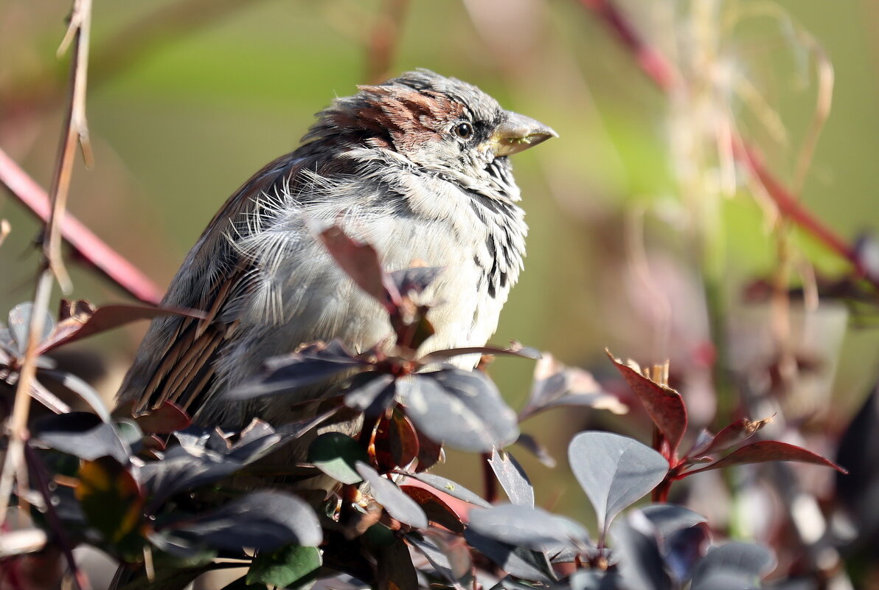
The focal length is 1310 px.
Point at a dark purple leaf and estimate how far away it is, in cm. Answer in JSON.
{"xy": [769, 454], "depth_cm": 19.1}
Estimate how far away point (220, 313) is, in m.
0.270
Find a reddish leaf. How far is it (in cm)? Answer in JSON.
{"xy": [102, 319], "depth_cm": 18.3}
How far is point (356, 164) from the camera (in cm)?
28.4
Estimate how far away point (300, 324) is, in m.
0.250
